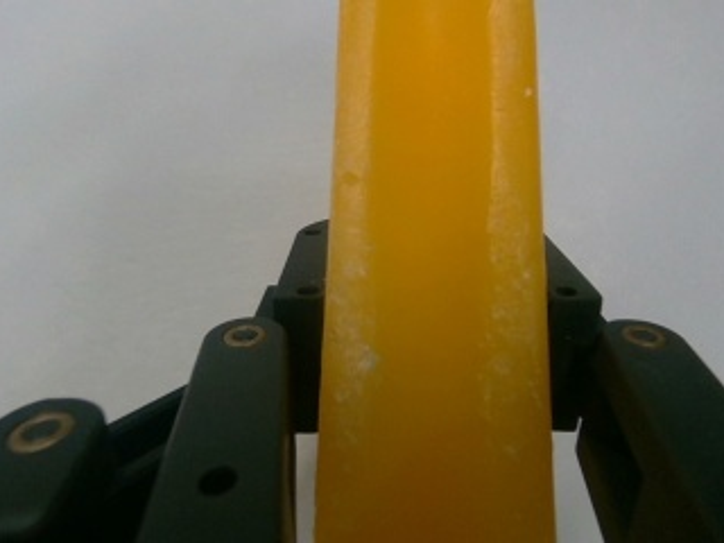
**Question:** Distance of point (292, 195) from the lens in centimetres?
**Answer:** Estimated at 16.3 cm.

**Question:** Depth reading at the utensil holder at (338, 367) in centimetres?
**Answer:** I can't tell, because I don't see any utensil holder.

**Question:** Give the depth of point (716, 102) relative to the camera. [centimetres]
**Answer:** Roughly 18.2 cm.

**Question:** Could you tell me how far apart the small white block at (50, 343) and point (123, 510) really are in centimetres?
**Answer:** I don't see any small white block in this image.

